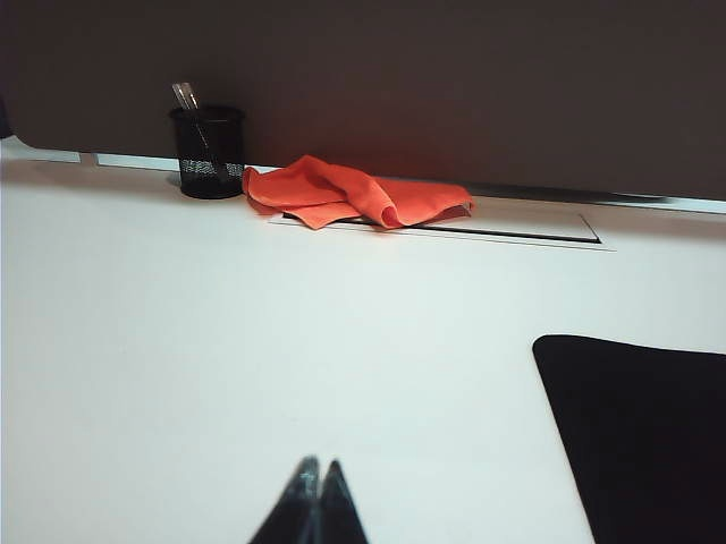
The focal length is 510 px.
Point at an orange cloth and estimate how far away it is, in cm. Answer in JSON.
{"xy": [351, 195], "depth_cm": 64.0}
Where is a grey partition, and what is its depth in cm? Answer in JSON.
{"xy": [453, 79], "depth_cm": 64.2}
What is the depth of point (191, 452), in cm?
30.1
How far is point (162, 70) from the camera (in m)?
0.671
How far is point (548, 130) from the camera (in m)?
0.662
